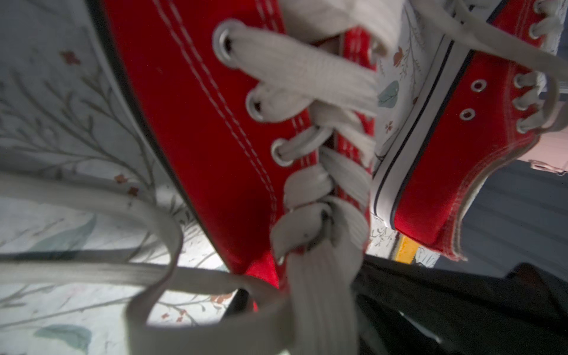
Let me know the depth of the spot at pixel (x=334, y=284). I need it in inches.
Maybe 2.5 inches.

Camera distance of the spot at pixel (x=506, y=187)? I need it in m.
It's roughly 0.519 meters from the lens.

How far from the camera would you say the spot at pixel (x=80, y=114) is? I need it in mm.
Estimated at 65 millimeters.

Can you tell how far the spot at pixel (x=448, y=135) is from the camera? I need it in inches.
6.0 inches, roughly.

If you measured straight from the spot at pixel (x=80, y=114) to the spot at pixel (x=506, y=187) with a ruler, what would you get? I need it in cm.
About 79.5 centimeters.

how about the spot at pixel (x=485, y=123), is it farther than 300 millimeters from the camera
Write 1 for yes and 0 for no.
0

